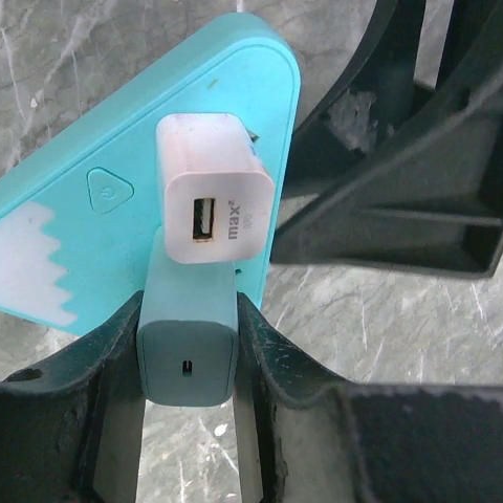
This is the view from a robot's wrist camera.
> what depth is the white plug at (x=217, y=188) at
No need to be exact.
9 cm
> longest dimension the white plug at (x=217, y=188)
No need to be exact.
4 cm
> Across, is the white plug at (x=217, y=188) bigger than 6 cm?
No
